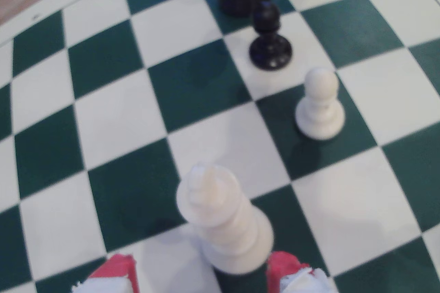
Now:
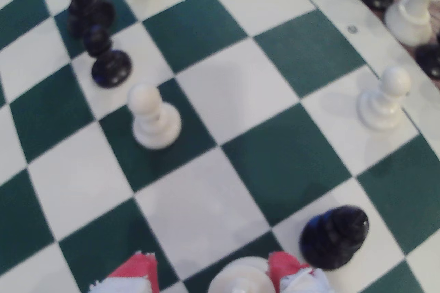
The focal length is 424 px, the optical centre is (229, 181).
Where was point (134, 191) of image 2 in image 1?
[292, 179]
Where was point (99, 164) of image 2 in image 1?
[254, 145]
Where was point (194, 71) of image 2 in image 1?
[355, 70]
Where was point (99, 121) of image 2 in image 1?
[255, 101]
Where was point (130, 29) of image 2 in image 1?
[288, 16]
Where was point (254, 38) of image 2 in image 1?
[409, 49]
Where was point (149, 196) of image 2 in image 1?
[307, 186]
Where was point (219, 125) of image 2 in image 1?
[380, 126]
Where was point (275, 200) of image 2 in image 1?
[427, 206]
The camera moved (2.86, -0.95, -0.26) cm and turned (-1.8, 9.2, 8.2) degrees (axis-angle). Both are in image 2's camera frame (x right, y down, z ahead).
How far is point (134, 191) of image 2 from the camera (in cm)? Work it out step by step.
Same point in image 1: (292, 179)
Lens distortion: small
Without the rotation = (292, 179) rotated by (1.8, -9.2, -8.2) degrees = (222, 162)
Parallax in x = 222 - 134 = 88 px
Pixels from centre = 222 - 229 = -7 px
Depth = (focal length * move right - pixels from centre * move ahead) / parallax = (424 * 2.86 - (-7) * (-0.26)) / 88 = (1212.64 - 1.82) / 88 = 1210.82 / 88 = 13.8 cm
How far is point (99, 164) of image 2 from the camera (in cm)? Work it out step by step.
Same point in image 1: (254, 145)
Lens distortion: too large to triangulate
Depth ≈ 13.9 cm
